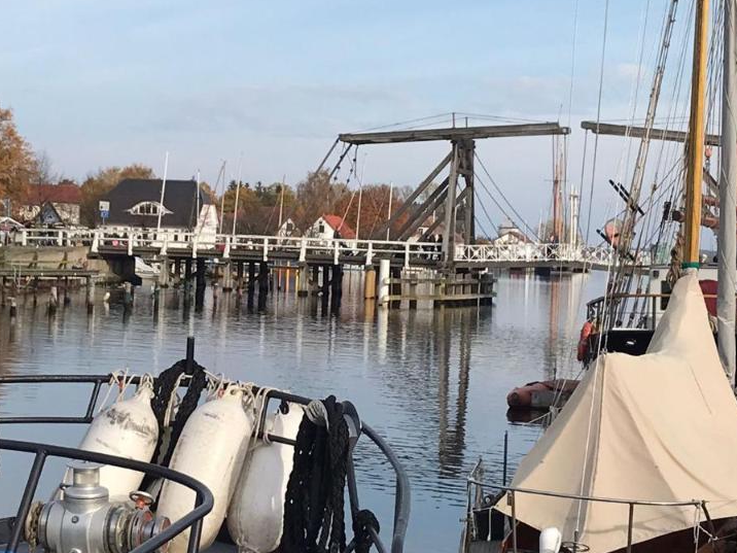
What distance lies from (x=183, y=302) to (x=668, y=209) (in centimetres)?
4554

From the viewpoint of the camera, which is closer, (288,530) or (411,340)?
(288,530)

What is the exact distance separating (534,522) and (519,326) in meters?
58.3

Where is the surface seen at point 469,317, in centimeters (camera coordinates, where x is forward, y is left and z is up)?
(7522, -607, -246)

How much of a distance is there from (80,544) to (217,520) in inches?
56.3

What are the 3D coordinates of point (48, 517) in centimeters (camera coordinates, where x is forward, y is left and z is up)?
(671, 174, -131)

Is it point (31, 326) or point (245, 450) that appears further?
point (31, 326)

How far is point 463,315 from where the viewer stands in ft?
251

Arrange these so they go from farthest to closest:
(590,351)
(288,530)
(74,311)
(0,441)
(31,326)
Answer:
(74,311), (31,326), (590,351), (288,530), (0,441)

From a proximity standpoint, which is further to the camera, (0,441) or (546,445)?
(546,445)

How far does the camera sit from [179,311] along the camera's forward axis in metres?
67.5

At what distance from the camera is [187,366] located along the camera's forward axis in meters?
8.46

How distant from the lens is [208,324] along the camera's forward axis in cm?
5948

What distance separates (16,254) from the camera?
74603 mm

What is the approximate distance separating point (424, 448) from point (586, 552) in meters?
14.8

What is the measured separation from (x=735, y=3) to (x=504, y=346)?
3821cm

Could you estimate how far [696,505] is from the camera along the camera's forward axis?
12694 mm

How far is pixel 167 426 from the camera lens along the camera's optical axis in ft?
27.4

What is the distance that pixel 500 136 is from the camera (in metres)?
80.2

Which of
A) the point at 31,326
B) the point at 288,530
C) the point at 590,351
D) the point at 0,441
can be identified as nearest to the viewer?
the point at 0,441

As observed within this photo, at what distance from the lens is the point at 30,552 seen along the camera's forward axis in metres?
7.15

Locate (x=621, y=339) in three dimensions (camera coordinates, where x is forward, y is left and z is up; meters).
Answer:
(29.20, -5.83, -1.44)

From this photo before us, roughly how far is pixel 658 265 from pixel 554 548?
2137 cm
